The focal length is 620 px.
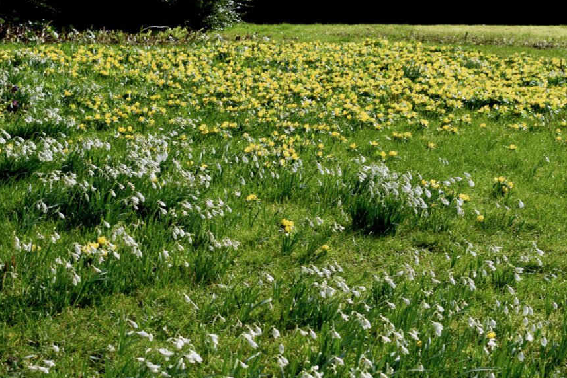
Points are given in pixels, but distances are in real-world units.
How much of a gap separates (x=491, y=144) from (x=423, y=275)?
3.50 m

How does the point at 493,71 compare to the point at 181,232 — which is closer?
the point at 181,232

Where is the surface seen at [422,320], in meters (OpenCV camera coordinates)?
(0.70, 0.66, 3.13)

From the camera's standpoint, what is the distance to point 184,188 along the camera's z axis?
14.2ft

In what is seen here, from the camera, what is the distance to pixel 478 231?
4630 mm

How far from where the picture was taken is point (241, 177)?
498 cm

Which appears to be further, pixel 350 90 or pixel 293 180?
pixel 350 90

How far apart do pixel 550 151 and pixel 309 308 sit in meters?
4.59

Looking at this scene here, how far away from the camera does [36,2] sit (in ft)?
43.4

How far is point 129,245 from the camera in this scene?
353 centimetres

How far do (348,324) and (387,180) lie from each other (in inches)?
84.3

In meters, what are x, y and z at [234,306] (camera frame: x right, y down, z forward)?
(-0.25, 0.61, 3.23)

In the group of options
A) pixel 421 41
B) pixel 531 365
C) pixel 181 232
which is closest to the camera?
pixel 531 365

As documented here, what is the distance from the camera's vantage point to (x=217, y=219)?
4.13 meters

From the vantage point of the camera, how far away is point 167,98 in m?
7.58

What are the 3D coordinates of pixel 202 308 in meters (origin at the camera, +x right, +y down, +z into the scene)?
(-0.42, 0.62, 3.21)

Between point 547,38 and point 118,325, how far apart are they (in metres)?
16.7

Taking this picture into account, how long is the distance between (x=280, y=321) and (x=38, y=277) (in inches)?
49.9

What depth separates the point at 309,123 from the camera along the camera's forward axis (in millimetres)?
6967

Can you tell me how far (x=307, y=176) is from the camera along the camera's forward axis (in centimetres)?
518

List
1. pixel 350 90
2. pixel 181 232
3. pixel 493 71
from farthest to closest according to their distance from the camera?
pixel 493 71
pixel 350 90
pixel 181 232

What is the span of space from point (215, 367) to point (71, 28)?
37.1 feet

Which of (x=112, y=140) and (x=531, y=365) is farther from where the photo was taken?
(x=112, y=140)
